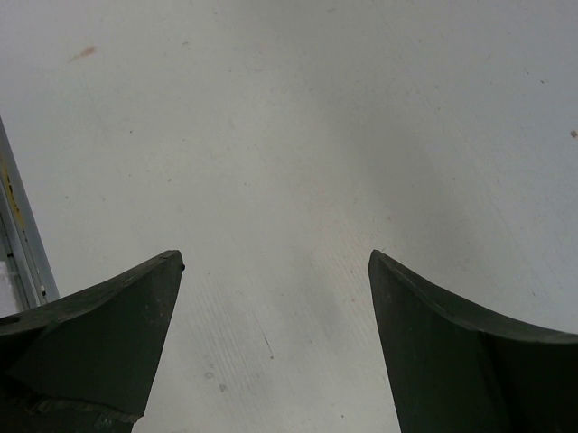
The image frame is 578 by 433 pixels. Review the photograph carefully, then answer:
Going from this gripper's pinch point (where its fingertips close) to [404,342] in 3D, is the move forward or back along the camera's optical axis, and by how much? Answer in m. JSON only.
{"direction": "back", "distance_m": 0.042}

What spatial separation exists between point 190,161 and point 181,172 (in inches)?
0.53

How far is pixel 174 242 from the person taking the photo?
32.0 centimetres

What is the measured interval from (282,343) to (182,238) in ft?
0.418

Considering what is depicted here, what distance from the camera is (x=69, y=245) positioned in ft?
1.073

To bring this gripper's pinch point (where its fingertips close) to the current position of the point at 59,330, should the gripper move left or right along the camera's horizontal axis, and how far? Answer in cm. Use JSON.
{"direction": "left", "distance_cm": 4.1}

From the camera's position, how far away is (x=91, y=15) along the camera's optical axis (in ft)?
1.221

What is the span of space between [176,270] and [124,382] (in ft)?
0.179

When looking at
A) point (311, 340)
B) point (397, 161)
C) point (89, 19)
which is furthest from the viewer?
point (89, 19)

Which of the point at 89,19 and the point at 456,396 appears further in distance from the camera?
the point at 89,19

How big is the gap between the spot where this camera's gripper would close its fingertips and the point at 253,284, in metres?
0.165

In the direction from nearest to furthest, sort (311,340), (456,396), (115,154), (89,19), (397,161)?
(456,396), (311,340), (397,161), (115,154), (89,19)

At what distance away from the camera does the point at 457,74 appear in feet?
1.081

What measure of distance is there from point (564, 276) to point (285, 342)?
0.238 meters

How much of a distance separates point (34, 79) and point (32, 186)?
0.381 ft

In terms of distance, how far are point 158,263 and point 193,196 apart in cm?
20.8

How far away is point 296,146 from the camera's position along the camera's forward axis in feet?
1.077

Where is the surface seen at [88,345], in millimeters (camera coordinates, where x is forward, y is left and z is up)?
(82, 47, -29)

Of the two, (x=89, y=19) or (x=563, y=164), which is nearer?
(x=563, y=164)

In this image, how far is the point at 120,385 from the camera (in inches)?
3.85

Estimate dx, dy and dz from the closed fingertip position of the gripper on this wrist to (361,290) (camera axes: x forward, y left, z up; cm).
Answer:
(15.1, -6.8, -4.1)

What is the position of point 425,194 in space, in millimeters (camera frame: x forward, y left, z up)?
(311, -120, 24)

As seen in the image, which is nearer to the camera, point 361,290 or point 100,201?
point 361,290

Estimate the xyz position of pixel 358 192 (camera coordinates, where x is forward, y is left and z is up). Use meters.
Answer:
(0.316, -0.062, 0.026)

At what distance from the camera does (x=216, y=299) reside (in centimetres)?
30.8

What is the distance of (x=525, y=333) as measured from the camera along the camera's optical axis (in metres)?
0.069

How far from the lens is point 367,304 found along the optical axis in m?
0.298
